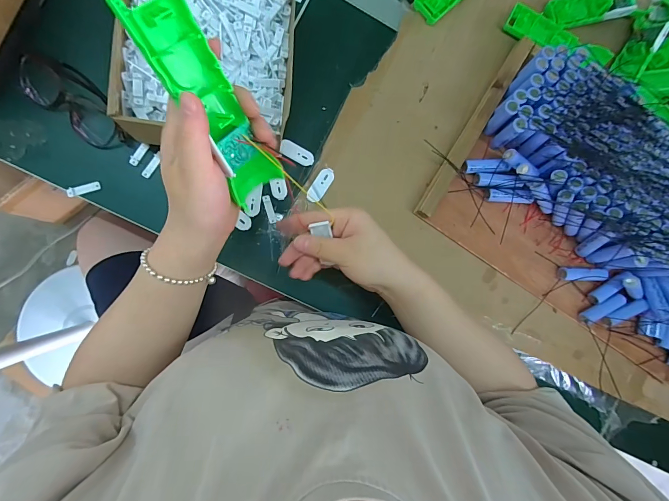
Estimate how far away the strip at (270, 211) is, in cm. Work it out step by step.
Edge pixels: (265, 195), (274, 223)
Real span ≈ 3.9 cm
Span in the image = √((274 - 265)² + (223 - 195)²) = 29 px
Focal length ≈ 340 px
Distance = focal length · real span / span in the image = 340 · 3.9 / 29 = 45.7 cm
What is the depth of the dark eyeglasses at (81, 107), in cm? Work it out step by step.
Edge pixels: (20, 57), (134, 144)
Real span ≈ 17.0 cm
Span in the image = √((134 - 20)² + (144 - 57)²) = 143 px
Distance = focal length · real span / span in the image = 340 · 17.0 / 143 = 40.4 cm
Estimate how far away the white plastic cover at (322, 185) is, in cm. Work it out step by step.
Edge pixels: (331, 169), (309, 201)
Real span ≈ 5.2 cm
Span in the image = √((331 - 309)² + (201 - 169)²) = 39 px
Distance = focal length · real span / span in the image = 340 · 5.2 / 39 = 45.3 cm
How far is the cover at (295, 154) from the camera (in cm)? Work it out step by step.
Edge pixels: (280, 144), (313, 163)
Real span ≈ 5.0 cm
Span in the image = √((313 - 280)² + (163 - 144)²) = 38 px
Distance = focal length · real span / span in the image = 340 · 5.0 / 38 = 44.7 cm
